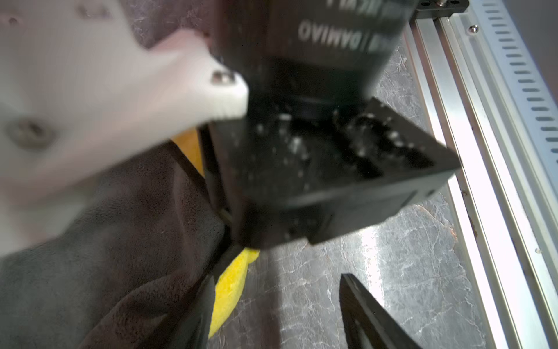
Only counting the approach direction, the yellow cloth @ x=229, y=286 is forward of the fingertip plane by 15 mm.
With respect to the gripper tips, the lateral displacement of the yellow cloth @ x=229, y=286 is 29 mm to the left.
